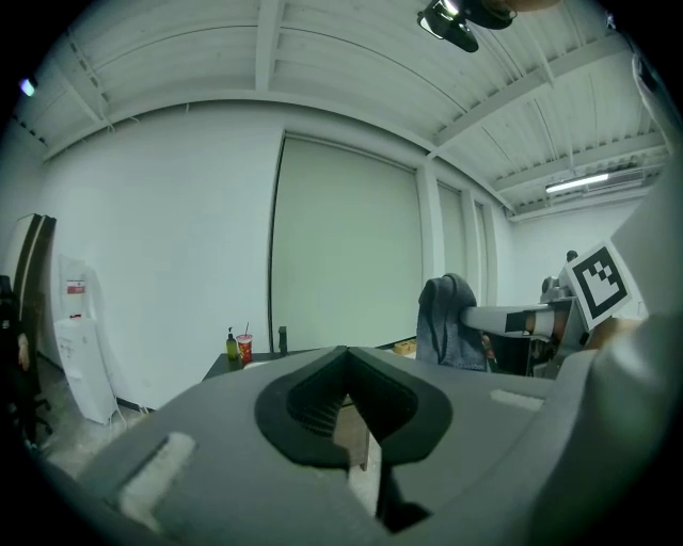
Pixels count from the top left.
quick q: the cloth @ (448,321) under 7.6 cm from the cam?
Nope.

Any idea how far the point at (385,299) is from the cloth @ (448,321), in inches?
53.7 in.

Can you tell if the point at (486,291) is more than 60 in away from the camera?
Yep.

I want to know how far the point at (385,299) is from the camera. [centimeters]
148.3 cm.

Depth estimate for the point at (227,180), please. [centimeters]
86.8 cm.

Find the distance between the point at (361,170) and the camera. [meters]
1.419 m.

